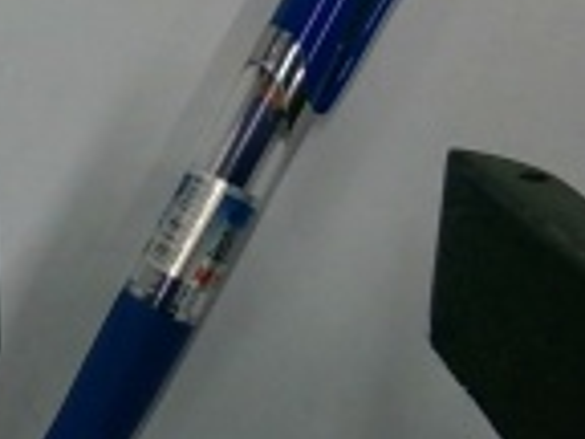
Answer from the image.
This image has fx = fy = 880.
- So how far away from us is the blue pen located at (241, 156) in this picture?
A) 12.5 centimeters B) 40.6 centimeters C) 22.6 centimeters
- A
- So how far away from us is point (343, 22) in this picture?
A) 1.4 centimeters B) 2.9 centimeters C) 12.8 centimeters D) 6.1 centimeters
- C
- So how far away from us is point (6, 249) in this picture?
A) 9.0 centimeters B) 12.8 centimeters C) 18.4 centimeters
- B
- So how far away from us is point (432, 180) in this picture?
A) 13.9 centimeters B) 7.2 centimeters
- A
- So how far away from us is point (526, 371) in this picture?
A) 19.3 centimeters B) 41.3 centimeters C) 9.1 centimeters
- C
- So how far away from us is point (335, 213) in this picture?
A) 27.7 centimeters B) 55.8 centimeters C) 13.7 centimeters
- C
